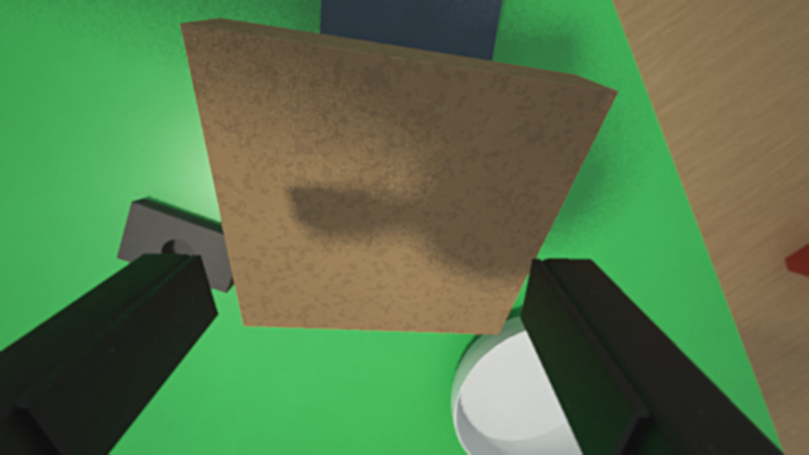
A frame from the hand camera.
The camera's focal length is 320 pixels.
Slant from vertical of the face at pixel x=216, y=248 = 90 deg
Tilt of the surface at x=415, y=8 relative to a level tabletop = 0 deg
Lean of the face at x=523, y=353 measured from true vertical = 90 deg
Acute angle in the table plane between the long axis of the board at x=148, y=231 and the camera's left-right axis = 24 deg
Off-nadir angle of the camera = 17 deg
